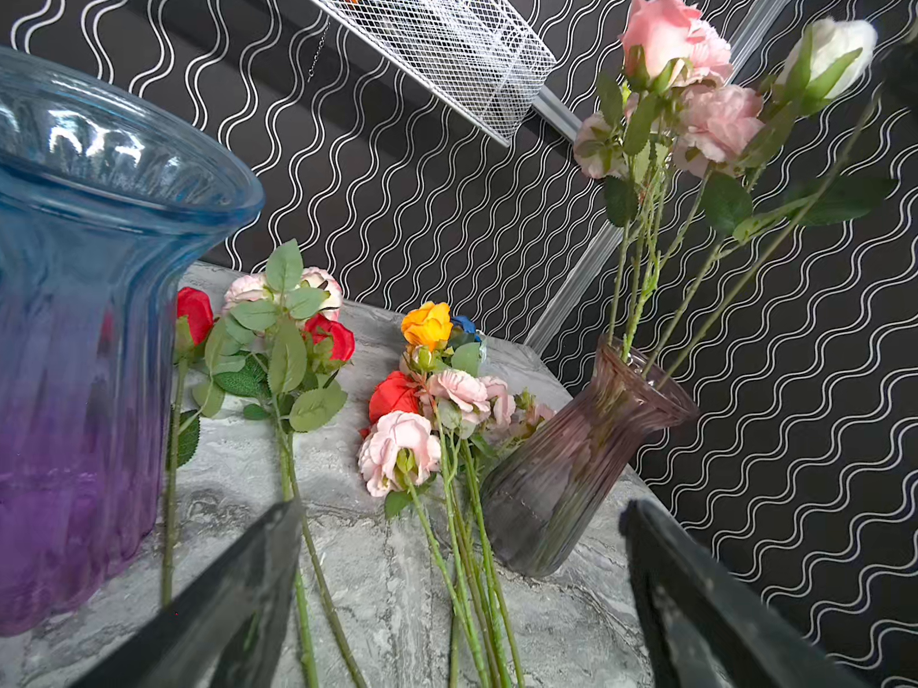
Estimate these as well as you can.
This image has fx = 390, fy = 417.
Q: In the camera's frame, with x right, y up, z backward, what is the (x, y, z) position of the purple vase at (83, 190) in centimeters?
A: [-10.3, 3.2, -10.4]
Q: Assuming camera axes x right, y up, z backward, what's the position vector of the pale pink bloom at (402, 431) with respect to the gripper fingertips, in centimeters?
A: [-5.7, -4.5, -26.3]
